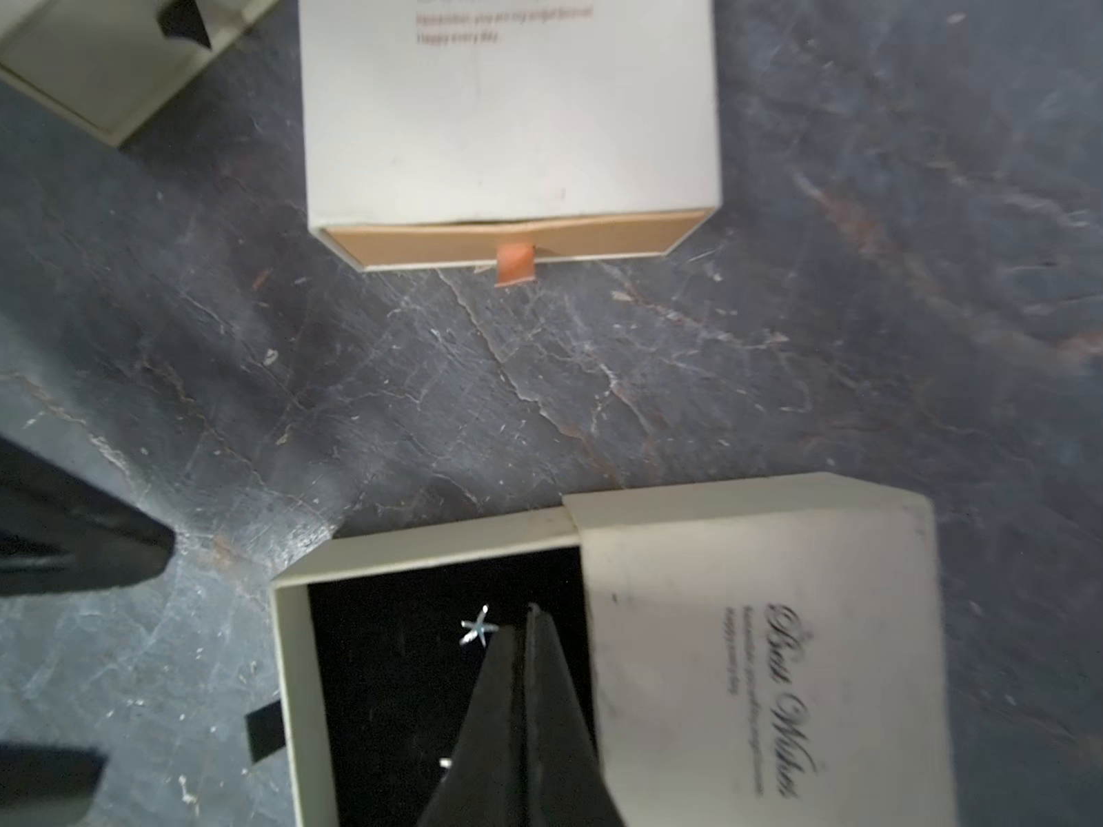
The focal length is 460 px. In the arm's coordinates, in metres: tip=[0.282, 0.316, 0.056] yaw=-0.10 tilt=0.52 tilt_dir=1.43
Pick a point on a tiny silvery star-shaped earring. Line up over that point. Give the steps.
Tiny silvery star-shaped earring: at (474, 627)
Spot straight below the gripper: (517, 620)
Gap right in the image ≈ -0.011 m
Gap up in the image ≈ -0.003 m
Image right, in the arm's axes = (cos(yaw), sin(yaw)) = (cos(-0.10), sin(-0.10)) = (0.995, -0.100)
Image up, in the arm's axes = (-sin(yaw), cos(yaw)) = (0.100, 0.995)
Move = gap right × image right + gap up × image up = -0.011 × (0.995, -0.100) + (-0.003) × (0.100, 0.995) = (-0.011, -0.002) m
New position = tip + move = (0.282, 0.316) + (-0.011, -0.002) = (0.271, 0.314) m
Length of the move = √((-0.011)² + (-0.002)²) = 0.011 m
Lined up to begin with (within 0.02 m)? 0.011 < 0.02, so yes
